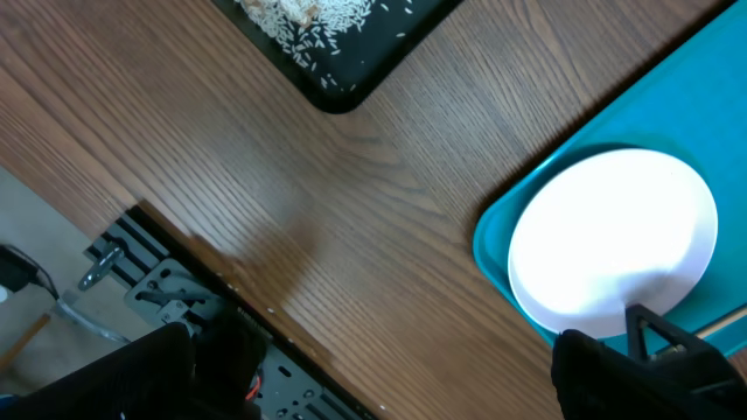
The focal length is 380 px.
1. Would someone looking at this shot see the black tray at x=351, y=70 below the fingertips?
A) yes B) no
B
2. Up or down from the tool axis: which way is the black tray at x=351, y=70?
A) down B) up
B
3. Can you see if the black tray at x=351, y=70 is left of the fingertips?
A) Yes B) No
A
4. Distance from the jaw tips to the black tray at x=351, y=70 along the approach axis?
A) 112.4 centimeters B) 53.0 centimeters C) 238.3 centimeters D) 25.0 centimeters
D
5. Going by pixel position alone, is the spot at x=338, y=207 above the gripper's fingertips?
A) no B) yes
B
